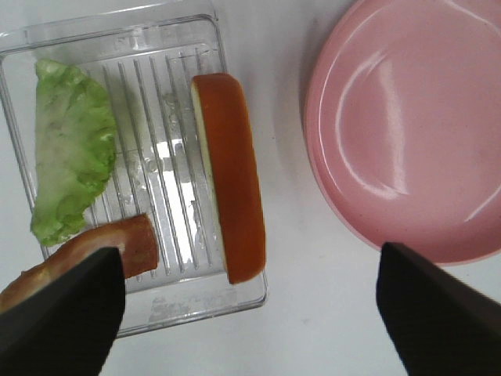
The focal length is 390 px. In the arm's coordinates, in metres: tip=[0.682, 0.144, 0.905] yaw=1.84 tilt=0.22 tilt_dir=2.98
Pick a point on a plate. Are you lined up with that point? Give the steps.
Plate: at (402, 113)
Going straight down, the gripper lands at: (238, 231)
Offset right in the image ≈ 0.134 m
Offset up in the image ≈ 0.049 m
Image right, in the arm's axes = (cos(yaw), sin(yaw)) = (cos(1.84), sin(1.84)) = (-0.266, 0.964)
Image up, in the arm's axes = (-sin(yaw), cos(yaw)) = (-0.964, -0.266)
Move = offset right * image right + offset up * image up = 0.134 * (-0.266, 0.964) + 0.049 * (-0.964, -0.266) = (-0.083, 0.116) m
Goal = tip + move = (0.682, 0.144) + (-0.083, 0.116) = (0.599, 0.260) m
Distance to move = sqrt((-0.083)^2 + 0.116^2) = 0.143 m
Lined up (within 0.02 m)? 0.143 >= 0.02, so no
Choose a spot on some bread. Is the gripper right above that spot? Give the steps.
Bread: at (225, 135)
Going straight down, the gripper lands at: (238, 231)
Offset right in the image ≈ -0.007 m
Offset up in the image ≈ 0.040 m
Image right, in the arm's axes = (cos(yaw), sin(yaw)) = (cos(1.84), sin(1.84)) = (-0.266, 0.964)
Image up, in the arm's axes = (-sin(yaw), cos(yaw)) = (-0.964, -0.266)
Move = offset right * image right + offset up * image up = -0.007 * (-0.266, 0.964) + 0.040 * (-0.964, -0.266) = (-0.037, -0.017) m
Goal = tip + move = (0.682, 0.144) + (-0.037, -0.017) = (0.645, 0.127) m
Distance to move = sqrt((-0.037)^2 + (-0.017)^2) = 0.041 m
Lined up (within 0.02 m)? 0.041 >= 0.02, so no
